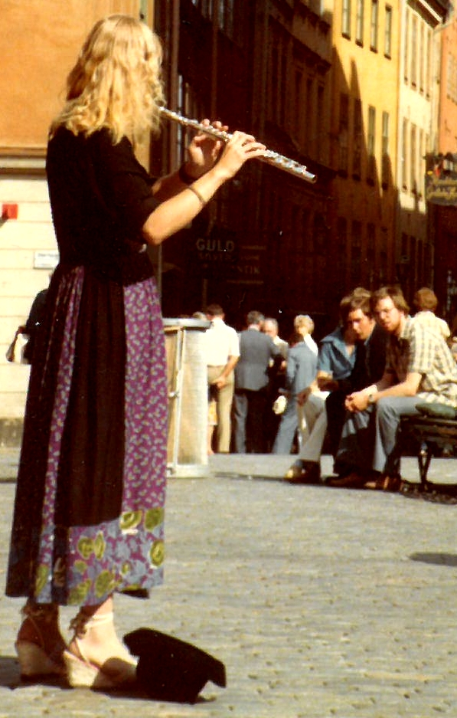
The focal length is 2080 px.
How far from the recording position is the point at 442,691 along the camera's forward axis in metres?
6.15

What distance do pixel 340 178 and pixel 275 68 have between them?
788cm

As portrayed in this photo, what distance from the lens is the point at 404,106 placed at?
61.6 m

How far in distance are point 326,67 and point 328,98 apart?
32.5 inches

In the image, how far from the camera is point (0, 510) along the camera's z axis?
1266 cm

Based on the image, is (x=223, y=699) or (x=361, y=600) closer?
(x=223, y=699)

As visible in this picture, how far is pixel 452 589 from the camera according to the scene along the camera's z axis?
8914 mm

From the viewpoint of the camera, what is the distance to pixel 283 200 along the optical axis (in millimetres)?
47000

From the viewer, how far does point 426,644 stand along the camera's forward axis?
7.16m

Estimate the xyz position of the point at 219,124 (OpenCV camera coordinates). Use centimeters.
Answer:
(-3, -69, 613)

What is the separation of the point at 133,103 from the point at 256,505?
308 inches

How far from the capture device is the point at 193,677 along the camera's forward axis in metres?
5.82

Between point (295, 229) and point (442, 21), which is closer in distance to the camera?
point (295, 229)

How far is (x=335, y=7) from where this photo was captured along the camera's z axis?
178 feet

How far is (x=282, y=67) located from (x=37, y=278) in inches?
983

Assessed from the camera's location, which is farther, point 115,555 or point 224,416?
point 224,416

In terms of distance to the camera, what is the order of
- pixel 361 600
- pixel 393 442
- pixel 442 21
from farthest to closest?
1. pixel 442 21
2. pixel 393 442
3. pixel 361 600

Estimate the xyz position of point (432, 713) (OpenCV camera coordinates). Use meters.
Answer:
(0.56, 0.98, 5.77)

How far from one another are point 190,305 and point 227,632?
2675cm

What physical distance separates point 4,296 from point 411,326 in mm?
9356

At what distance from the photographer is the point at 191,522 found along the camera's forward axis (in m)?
12.0

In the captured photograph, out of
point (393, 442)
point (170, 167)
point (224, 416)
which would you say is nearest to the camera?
point (393, 442)

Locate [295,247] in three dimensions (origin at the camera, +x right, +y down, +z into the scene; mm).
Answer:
(1540, -2567, 48156)
